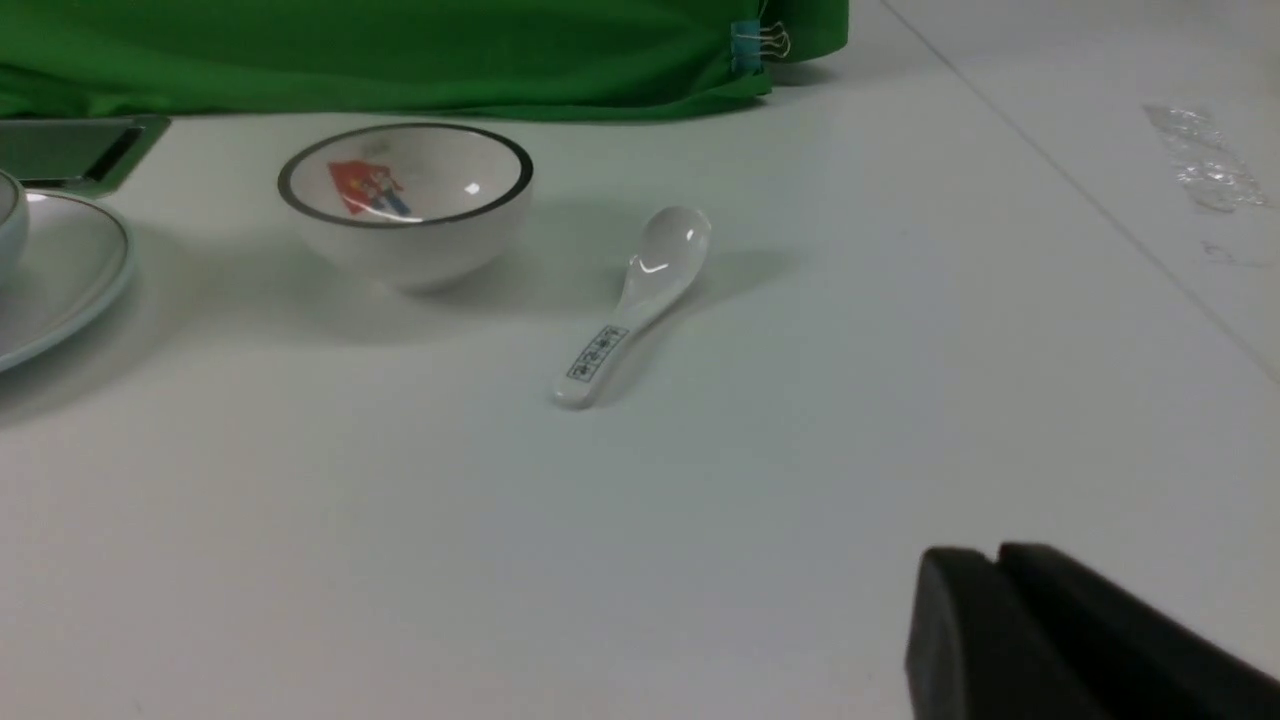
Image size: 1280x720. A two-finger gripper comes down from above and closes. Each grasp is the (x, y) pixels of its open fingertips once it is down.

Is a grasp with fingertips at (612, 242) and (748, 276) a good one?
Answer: Yes

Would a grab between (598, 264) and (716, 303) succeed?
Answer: Yes

